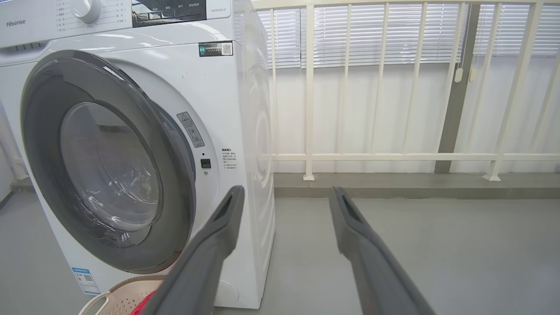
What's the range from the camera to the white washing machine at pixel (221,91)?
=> Around 441 millimeters.
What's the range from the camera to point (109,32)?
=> Around 426 millimeters.
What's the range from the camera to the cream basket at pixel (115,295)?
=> Around 585 millimeters.
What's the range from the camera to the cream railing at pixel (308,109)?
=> Around 1321 millimeters.
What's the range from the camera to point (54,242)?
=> Around 1028 millimeters.
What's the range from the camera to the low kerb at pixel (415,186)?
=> Around 1313 millimeters.
